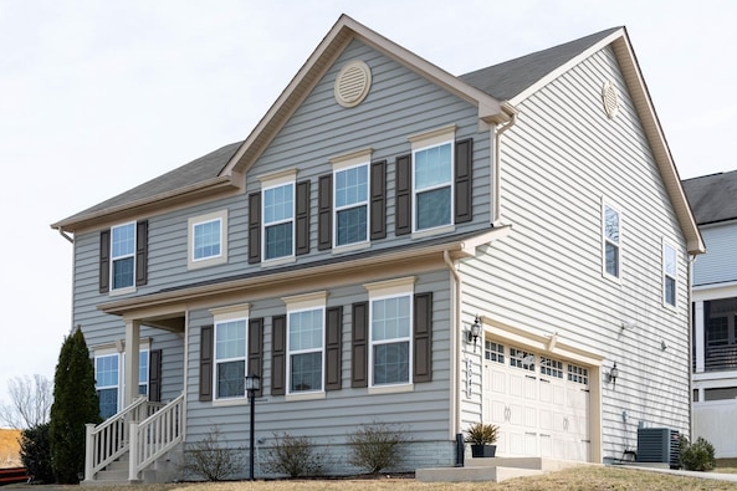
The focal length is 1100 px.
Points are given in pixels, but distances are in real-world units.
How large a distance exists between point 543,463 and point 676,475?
76.7 inches

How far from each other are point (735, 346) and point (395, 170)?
765 inches

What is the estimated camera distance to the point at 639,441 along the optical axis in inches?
879

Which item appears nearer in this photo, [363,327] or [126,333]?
[363,327]

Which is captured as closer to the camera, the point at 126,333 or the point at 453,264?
the point at 453,264

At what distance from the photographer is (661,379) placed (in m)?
24.9

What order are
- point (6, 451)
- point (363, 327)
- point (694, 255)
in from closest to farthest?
point (363, 327) < point (694, 255) < point (6, 451)

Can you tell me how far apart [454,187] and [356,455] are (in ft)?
16.1

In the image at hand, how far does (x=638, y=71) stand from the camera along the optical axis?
79.3 ft

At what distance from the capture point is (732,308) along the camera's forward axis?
126 feet

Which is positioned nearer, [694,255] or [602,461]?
[602,461]

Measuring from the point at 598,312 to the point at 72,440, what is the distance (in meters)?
10.9

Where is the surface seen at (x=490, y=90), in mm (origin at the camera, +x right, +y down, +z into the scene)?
(2265, -2889, 20412)

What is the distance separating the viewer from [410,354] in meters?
18.0

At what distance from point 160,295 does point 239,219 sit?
2323 mm

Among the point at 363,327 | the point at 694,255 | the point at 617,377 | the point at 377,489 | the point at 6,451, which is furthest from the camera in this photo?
the point at 6,451

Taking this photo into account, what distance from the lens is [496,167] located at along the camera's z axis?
61.5 ft

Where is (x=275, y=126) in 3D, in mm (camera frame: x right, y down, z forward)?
(-1882, -2409, 22180)

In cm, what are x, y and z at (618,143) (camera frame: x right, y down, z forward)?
(546, -223, 2399)

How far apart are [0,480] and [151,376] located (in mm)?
3830

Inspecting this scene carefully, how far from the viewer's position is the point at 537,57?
22.8m

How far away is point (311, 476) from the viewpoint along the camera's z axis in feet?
61.5

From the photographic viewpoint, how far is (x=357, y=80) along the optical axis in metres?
21.0
